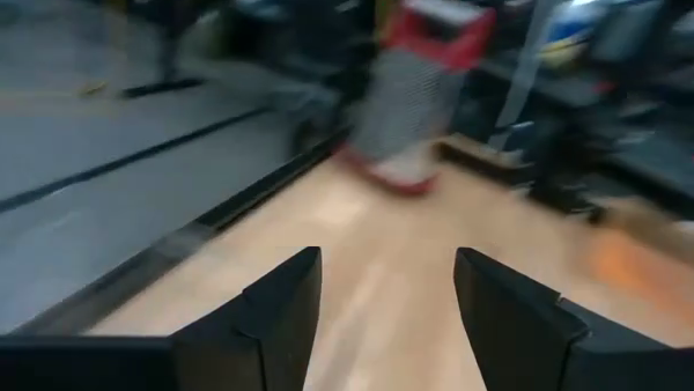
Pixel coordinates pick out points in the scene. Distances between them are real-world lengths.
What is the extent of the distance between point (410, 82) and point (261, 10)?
199.6 centimetres

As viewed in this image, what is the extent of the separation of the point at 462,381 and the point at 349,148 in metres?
0.376

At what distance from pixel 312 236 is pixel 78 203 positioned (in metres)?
1.619

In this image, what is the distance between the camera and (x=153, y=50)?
3.459 metres

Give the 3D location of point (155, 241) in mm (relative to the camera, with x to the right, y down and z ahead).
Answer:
(-176, 42, 345)

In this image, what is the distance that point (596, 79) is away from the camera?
0.608m

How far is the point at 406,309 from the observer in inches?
14.36

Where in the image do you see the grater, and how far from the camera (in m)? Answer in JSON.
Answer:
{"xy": [413, 86], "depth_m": 0.505}

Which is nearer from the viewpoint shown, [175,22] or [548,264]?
[548,264]

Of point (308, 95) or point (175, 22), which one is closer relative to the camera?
point (175, 22)

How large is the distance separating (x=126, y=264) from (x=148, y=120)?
7.720 ft

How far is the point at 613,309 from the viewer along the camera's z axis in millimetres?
456

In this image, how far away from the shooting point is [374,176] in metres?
0.564

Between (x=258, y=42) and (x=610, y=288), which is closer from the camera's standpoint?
(x=610, y=288)

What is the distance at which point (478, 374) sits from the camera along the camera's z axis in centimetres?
32.1

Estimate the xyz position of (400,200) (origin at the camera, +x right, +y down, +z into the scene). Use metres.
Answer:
(0.079, 0.008, 0.546)

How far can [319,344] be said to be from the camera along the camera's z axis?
0.306 m

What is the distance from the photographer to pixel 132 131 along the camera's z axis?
2190 mm
